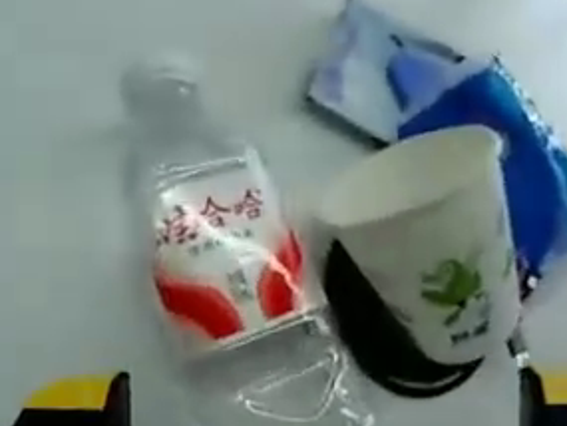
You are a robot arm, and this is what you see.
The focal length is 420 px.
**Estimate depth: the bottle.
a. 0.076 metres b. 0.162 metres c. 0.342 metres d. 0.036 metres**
b

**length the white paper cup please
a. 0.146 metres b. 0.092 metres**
b

